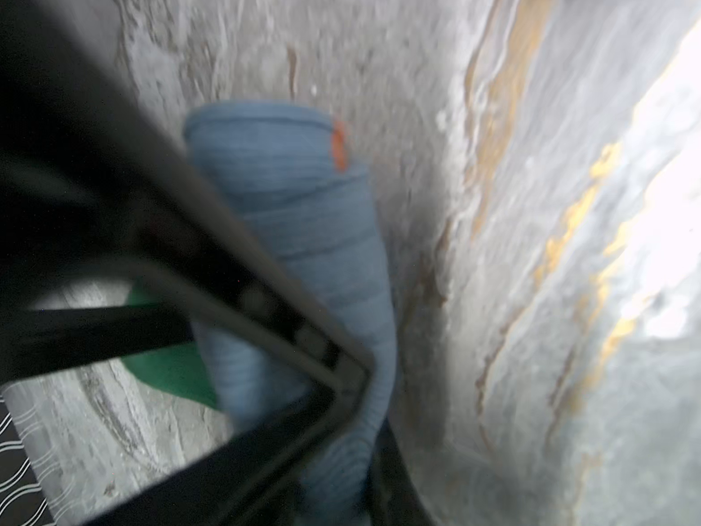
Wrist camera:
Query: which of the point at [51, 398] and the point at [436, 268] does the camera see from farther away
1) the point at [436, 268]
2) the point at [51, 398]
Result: 2)
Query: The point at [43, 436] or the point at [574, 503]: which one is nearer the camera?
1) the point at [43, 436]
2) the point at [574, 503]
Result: 2)
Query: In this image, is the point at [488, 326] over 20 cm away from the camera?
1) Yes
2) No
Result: 2)
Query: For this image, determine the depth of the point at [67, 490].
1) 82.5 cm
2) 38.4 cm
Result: 2)
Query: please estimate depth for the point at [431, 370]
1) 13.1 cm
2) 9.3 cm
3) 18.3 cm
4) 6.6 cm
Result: 2)
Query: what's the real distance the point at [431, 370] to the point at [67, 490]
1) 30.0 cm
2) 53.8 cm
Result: 2)
